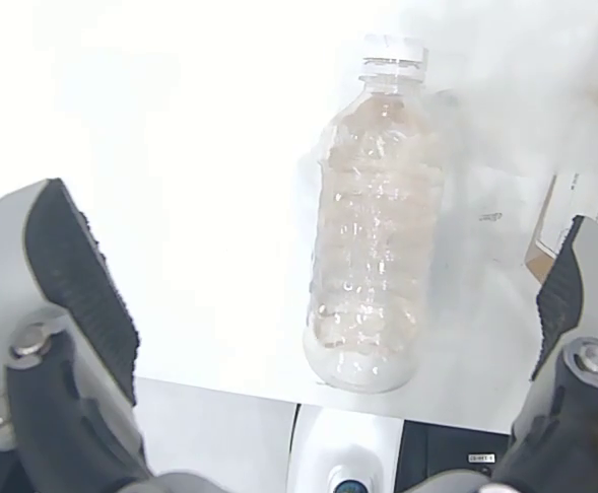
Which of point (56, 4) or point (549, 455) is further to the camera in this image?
point (56, 4)

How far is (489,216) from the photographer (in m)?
0.28

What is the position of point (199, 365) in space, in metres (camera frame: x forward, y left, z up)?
(0.339, 0.067, -0.080)

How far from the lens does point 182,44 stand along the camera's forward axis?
0.27 m

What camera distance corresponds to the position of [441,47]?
0.821 feet

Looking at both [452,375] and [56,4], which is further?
[452,375]

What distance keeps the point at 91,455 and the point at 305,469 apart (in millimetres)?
706

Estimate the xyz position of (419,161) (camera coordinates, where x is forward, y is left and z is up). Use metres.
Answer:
(0.225, -0.057, 0.040)

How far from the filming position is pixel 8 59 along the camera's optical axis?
0.922 feet

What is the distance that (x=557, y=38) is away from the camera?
240mm

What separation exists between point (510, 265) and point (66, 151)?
10.99 inches

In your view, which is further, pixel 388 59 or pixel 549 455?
pixel 388 59

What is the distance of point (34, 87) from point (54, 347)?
0.26m

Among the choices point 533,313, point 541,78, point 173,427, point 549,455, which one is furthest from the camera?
point 173,427

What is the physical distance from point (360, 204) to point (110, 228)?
169 millimetres

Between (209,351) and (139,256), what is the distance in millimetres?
79

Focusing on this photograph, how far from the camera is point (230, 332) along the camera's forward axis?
32.7 cm

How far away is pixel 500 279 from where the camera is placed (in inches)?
11.50

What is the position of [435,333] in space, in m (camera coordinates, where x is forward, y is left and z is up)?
(0.310, -0.086, -0.055)

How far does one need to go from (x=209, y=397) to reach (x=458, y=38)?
0.99 metres

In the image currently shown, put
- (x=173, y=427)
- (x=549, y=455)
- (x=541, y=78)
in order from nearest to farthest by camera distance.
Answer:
1. (x=549, y=455)
2. (x=541, y=78)
3. (x=173, y=427)

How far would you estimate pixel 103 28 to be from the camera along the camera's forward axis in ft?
0.88

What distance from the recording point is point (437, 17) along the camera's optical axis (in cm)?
24.5
